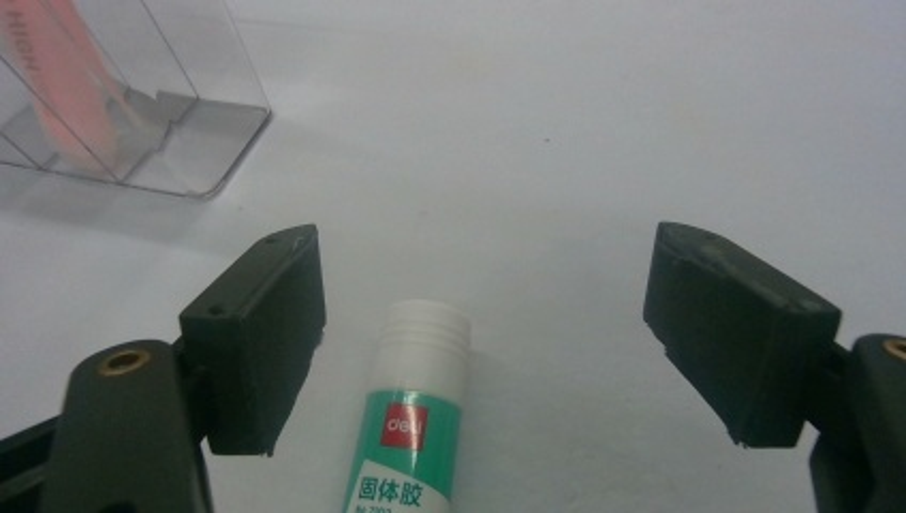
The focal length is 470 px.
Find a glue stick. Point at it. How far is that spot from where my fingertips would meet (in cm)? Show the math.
Where the fingertips would meet: pixel (489, 283), depth ≈ 11.2 cm
Glue stick: pixel (400, 475), depth ≈ 10.2 cm
Ahead = object depth - fingertip depth = 10.2 - 11.2 = -1.0 cm
Right of the fingertips ≈ -2.0 cm
Down from the fingertips ≈ 4.2 cm
Straight-line distance = √(ahead² + right² + down²) = √((-1.0)² + (-2.0)² + 4.2²) = 4.8 cm
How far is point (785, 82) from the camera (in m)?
0.212
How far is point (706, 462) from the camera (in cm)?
12.4
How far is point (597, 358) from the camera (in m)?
0.143
